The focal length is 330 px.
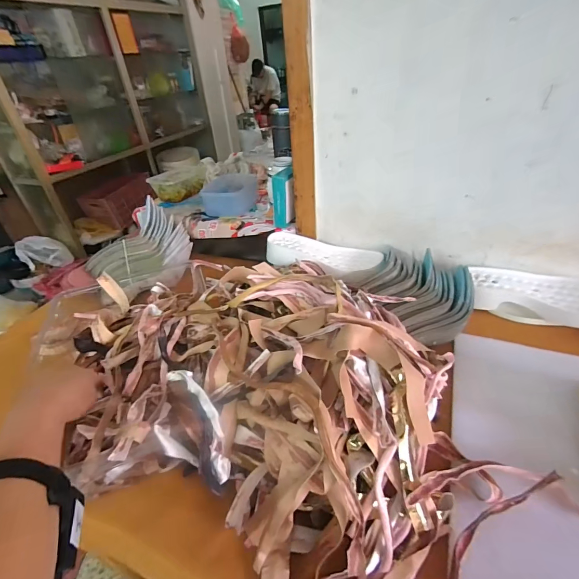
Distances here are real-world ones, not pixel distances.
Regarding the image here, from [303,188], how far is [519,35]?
1.339 ft

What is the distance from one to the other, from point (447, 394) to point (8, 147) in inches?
86.45

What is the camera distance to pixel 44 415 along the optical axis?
330 millimetres

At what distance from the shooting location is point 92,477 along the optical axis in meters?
0.380

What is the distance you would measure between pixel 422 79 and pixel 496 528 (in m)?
0.621

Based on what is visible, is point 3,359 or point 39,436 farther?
point 3,359

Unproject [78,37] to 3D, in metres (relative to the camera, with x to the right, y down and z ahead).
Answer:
(-1.133, -1.351, 1.764)

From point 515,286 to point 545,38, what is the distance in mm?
377

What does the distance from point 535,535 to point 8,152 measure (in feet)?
7.696

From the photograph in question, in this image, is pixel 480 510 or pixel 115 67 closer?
pixel 480 510

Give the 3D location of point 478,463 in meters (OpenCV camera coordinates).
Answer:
(0.218, 0.201, 0.378)

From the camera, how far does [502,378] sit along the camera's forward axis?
0.477 metres

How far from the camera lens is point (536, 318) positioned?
0.576m

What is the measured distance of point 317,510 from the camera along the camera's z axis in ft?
1.106

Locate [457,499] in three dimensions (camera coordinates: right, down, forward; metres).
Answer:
(0.183, 0.229, 0.359)

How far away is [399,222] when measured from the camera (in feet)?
2.218

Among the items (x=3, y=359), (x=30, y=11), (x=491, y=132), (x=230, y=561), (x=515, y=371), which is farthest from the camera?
(x=30, y=11)

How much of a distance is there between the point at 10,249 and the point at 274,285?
2.193 meters

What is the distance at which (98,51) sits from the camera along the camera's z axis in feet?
6.171

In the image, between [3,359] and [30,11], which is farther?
[30,11]

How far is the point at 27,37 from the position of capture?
61.74 inches

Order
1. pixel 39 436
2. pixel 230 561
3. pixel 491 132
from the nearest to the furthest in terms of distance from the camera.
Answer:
pixel 39 436
pixel 230 561
pixel 491 132

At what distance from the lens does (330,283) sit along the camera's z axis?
511 millimetres
